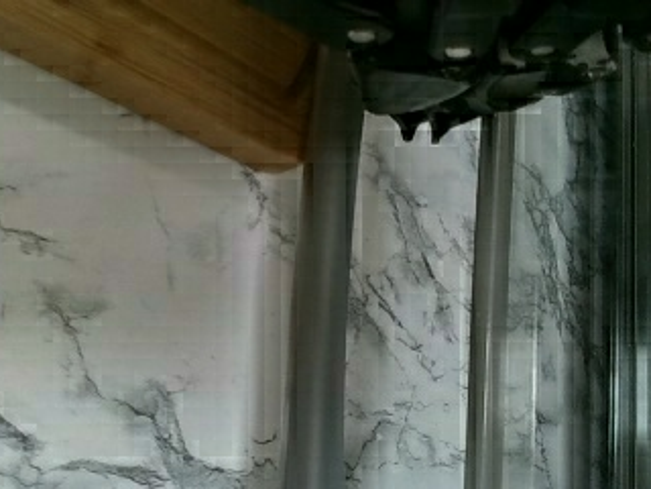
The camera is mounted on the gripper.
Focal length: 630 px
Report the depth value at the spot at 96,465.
It's 0.181m away.
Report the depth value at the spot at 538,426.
It's 0.291m away.
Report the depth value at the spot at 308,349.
It's 0.187m away.
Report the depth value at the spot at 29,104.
It's 0.179m away.
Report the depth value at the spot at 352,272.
It's 0.245m away.
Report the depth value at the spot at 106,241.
It's 0.189m away.
